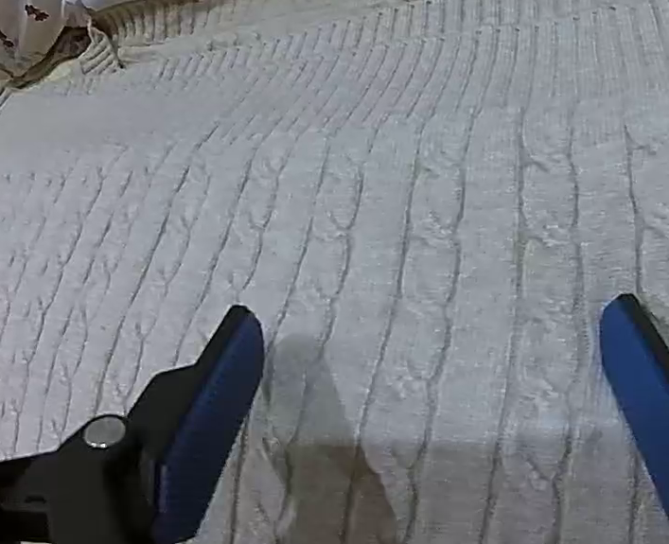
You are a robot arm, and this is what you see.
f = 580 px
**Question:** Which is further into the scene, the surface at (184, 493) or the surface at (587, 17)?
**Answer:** the surface at (587, 17)

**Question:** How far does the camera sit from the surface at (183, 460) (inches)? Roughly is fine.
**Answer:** approximately 3 inches

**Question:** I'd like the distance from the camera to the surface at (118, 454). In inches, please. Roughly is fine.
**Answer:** approximately 3 inches

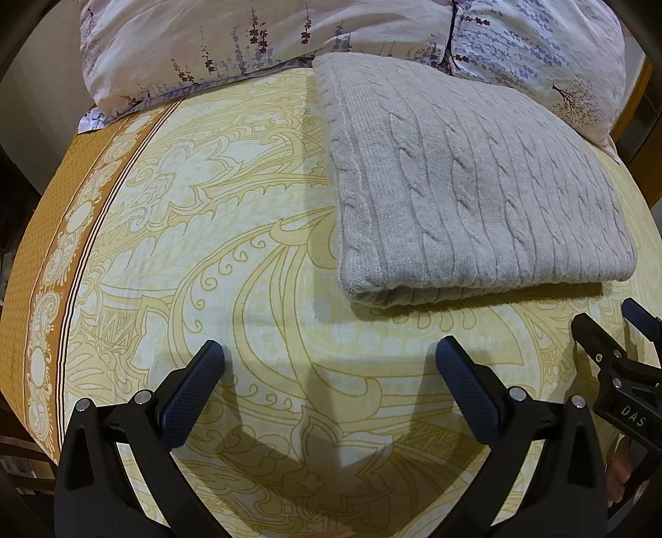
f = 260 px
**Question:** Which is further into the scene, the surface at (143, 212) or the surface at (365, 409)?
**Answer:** the surface at (143, 212)

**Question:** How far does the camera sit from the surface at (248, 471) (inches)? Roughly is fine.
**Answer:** approximately 3 inches

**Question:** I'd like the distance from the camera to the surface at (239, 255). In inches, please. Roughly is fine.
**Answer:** approximately 5 inches

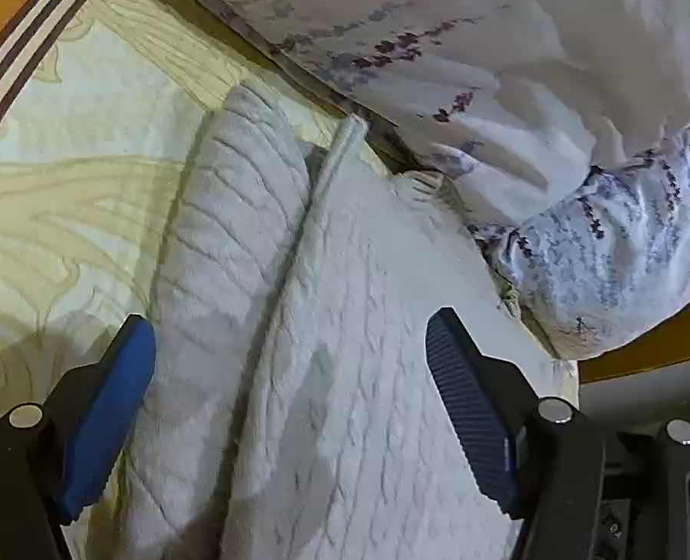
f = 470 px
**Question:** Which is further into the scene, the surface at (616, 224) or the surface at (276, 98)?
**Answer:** the surface at (616, 224)

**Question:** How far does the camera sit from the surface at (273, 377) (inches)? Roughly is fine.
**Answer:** approximately 5 inches

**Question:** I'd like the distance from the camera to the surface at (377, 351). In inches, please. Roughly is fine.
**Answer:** approximately 7 inches

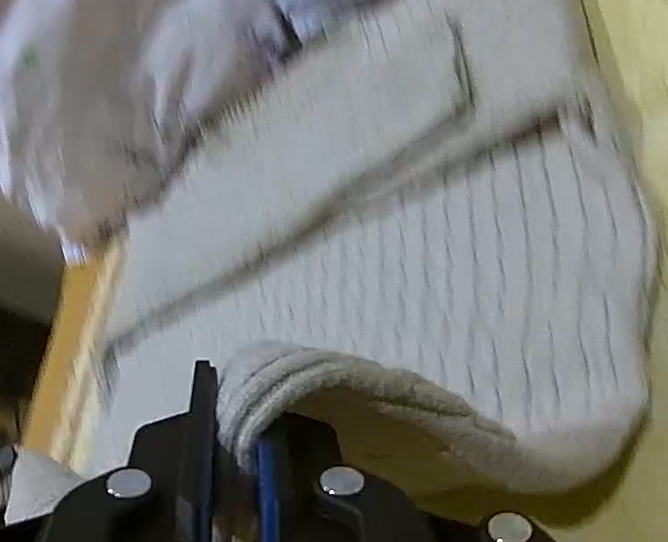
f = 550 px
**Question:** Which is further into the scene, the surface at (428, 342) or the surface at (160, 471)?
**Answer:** the surface at (428, 342)

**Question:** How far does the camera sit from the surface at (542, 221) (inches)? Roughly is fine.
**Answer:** approximately 8 inches

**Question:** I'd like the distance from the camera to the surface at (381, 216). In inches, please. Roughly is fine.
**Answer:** approximately 11 inches

